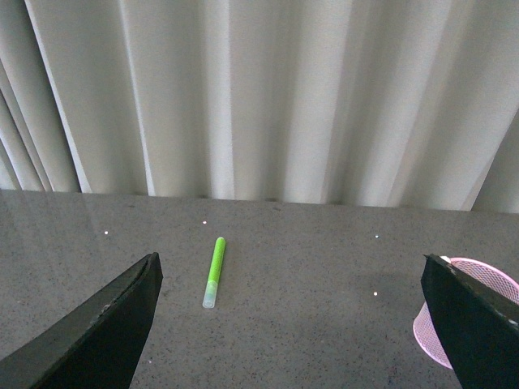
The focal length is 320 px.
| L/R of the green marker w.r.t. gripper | left |
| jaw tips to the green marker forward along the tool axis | 27.3 cm |
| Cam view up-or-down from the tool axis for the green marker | down |
